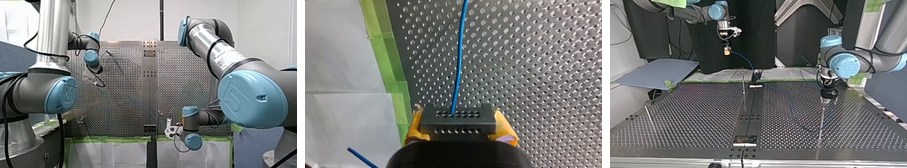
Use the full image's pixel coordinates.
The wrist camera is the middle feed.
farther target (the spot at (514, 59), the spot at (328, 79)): The spot at (328, 79).
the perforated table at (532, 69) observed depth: 0.412 m.
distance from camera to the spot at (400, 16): 0.398 m.
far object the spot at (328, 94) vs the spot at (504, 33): The spot at (328, 94).
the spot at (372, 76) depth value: 0.455 m.
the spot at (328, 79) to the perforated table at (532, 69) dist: 0.440 m.
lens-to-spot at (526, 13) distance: 0.372 m.
